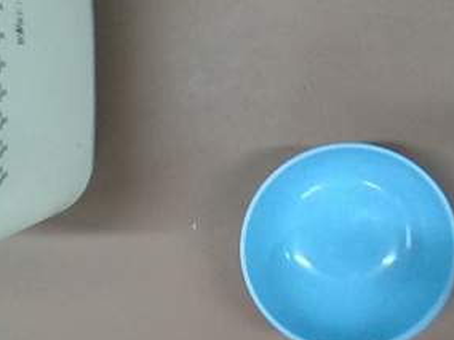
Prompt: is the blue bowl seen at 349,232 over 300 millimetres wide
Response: no

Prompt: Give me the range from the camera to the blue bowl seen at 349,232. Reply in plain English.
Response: The estimated depth of the blue bowl seen at 349,232 from the camera is 421 millimetres.

